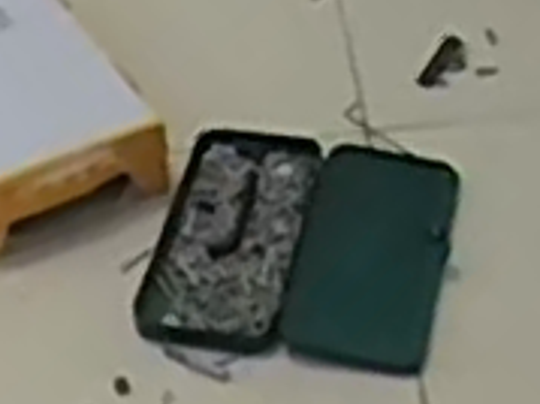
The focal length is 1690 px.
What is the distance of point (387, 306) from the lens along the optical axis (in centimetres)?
139.3

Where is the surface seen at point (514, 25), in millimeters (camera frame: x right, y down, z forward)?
(241, -174, 1672)

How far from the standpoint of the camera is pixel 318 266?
1431mm

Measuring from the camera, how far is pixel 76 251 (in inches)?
56.71

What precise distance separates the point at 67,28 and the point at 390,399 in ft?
1.67

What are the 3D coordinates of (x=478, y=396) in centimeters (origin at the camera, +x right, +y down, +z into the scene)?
(16.1, 15.0, 132.4)

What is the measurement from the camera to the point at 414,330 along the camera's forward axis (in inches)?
54.30

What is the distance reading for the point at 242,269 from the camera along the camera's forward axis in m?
1.43

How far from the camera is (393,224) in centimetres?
145.7

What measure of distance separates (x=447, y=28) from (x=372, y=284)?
14.62 inches

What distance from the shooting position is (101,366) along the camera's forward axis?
137.4 centimetres

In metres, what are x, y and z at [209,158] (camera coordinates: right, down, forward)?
(-0.055, -0.040, 1.543)

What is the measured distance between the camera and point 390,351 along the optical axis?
4.474 feet

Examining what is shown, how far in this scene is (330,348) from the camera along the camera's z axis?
137.0 cm

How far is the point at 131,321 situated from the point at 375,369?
205 mm

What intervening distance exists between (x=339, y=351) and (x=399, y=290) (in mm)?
78
